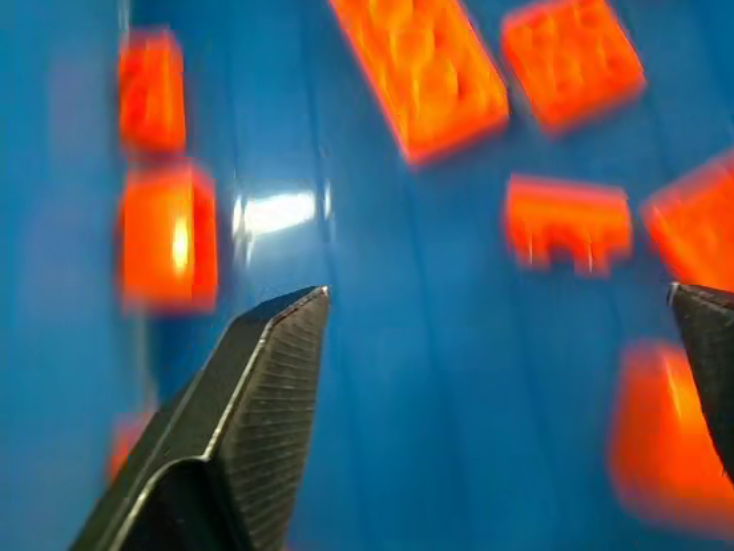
What width must the gripper clear to close on the orange brick at (575,63)?
A. 3 centimetres B. 2 centimetres
Answer: A
What's the camera's distance to the orange brick at (575,63)?
A. 48 centimetres B. 27 centimetres C. 16 centimetres
Answer: C
